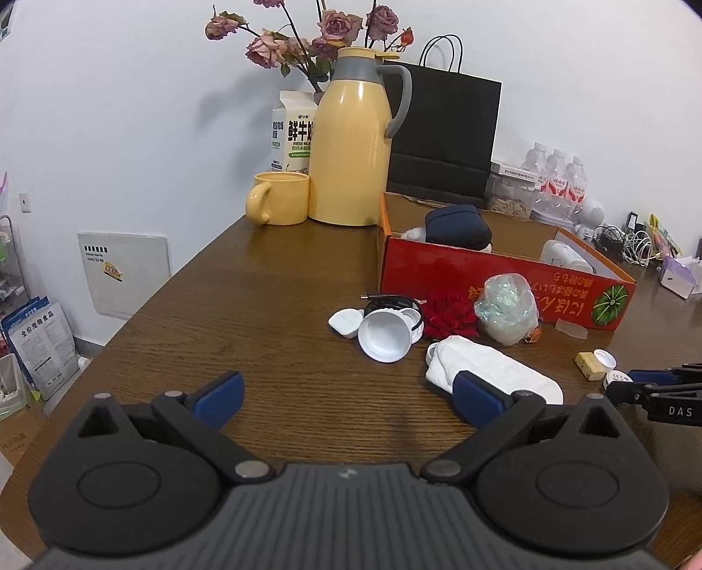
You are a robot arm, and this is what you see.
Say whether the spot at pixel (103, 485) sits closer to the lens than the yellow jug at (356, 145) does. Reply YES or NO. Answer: YES
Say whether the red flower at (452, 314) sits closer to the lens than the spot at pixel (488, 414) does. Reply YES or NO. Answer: NO
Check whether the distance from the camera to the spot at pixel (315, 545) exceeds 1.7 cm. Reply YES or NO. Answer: YES
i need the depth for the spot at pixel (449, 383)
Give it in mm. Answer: The spot at pixel (449, 383) has a depth from the camera of 213 mm.
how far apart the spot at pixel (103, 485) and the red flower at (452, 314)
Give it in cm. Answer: The actual distance between the spot at pixel (103, 485) and the red flower at (452, 314) is close to 26.9 cm.
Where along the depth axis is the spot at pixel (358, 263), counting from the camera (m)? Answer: The depth of the spot at pixel (358, 263) is 0.417 m.
